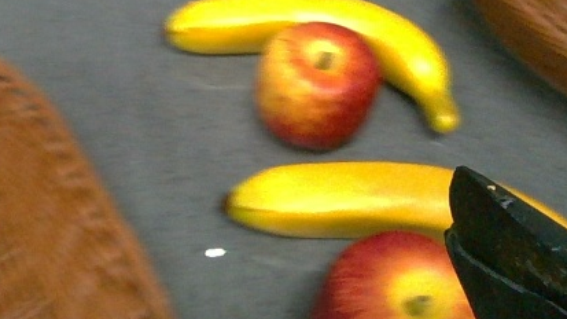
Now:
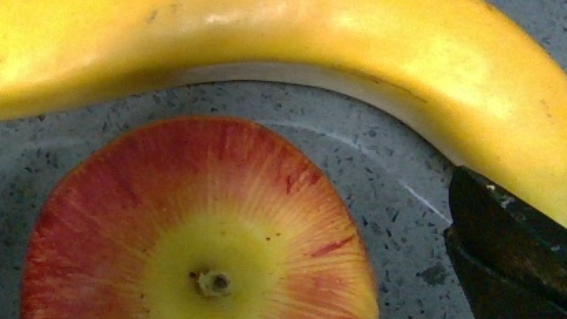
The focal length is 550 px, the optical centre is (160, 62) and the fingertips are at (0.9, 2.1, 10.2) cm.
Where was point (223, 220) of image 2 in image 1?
[427, 275]
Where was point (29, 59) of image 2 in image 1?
[310, 200]
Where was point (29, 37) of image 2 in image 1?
[312, 189]
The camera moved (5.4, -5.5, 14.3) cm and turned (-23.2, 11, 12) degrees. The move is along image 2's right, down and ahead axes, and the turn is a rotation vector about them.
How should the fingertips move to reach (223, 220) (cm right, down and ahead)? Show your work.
In image 1: (427, 275)
Lens distortion: small
Corrected for the turn = (427, 275) rotated by (23.2, -11, -12) degrees = (308, -5)
Parallax in y = -5 − 220 = -225 px
Pixels from centre = -5 − 62 = -67 px
Depth = (focal length × move down − pixels from centre × move ahead) / parallax = (550 × (-5.5) − (-67) × 14.3) / (-225) = (-3025 − (-958.1)) / (-225) = -2066.9 / (-225) = 9.2 cm
Right of the camera = (x − centre x) × depth / focal length = (223 − 160) × 9.2 / 550 = 1.1 cm
Down from the camera = (y − centre y) × depth / focal length = (220 − 62) × 9.2 / 550 = 2.6 cm
Offset = (right, down, depth) − fingertips = (1.1, 2.6, 9.2) − (0.9, 2.1, 10.2) = (0.2, 0.5, -1.0) cm
Between the fingers? yes
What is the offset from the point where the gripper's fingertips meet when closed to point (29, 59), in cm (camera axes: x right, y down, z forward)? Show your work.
In image 1: (310, 200)
Lens distortion: small
Corrected for the turn = (310, 200) rotated by (23.2, -11, -12) degrees = (201, -48)
Parallax in x = 201 − 29 = 172 px
Pixels from centre = 201 − 160 = 41 px
Depth = (focal length × move right − pixels from centre × move ahead) / parallax = (550 × 5.4 − 41 × 14.3) / 172 = (2970 − 586.3) / 172 = 2383.7 / 172 = 13.9 cm
Right of the camera = (x − centre x) × depth / focal length = (29 − 160) × 13.9 / 550 = -3.3 cm
Down from the camera = (y − centre y) × depth / focal length = (59 − 62) × 13.9 / 550 = -0.1 cm
Offset = (right, down, depth) − fingertips = (-3.3, -0.1, 13.9) − (0.9, 2.1, 10.2) = (-4.2, -2.2, 3.7) cm
Between the fingers? no
